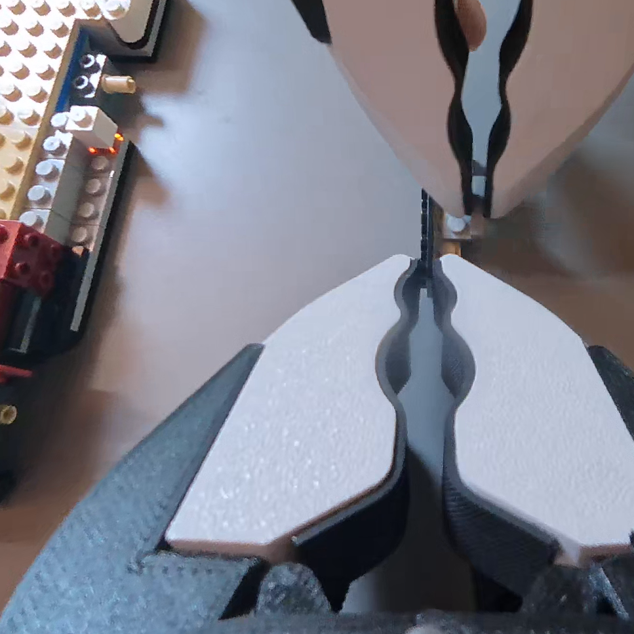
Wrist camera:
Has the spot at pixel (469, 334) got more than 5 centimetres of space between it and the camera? yep
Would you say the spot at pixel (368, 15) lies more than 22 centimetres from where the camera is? nope
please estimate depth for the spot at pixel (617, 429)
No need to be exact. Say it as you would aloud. seven centimetres
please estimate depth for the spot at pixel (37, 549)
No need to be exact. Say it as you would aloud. sixteen centimetres
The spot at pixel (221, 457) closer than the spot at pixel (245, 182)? yep
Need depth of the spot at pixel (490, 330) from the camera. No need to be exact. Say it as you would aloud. ten centimetres
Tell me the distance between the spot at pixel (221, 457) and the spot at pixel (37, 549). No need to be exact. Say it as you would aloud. eleven centimetres
